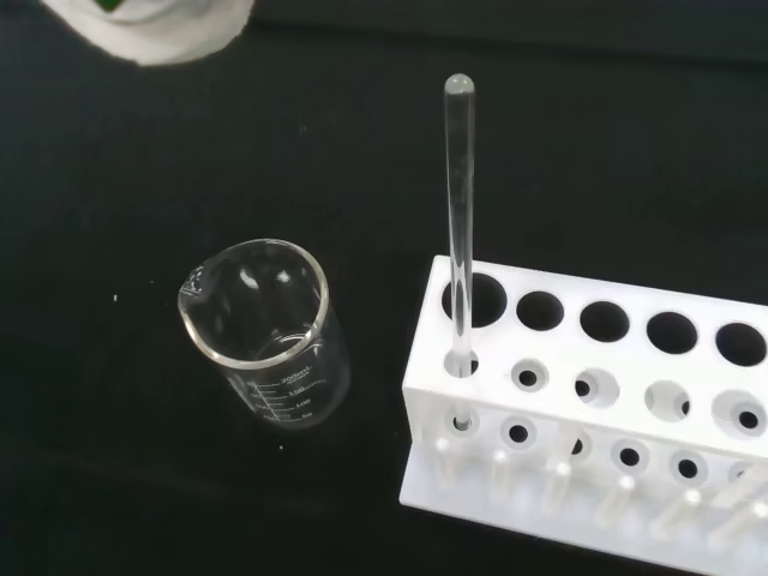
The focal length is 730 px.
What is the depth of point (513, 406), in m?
0.312
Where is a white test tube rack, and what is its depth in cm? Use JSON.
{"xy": [599, 407], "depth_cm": 31.1}
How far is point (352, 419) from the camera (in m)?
0.410
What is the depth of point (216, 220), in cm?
48.7
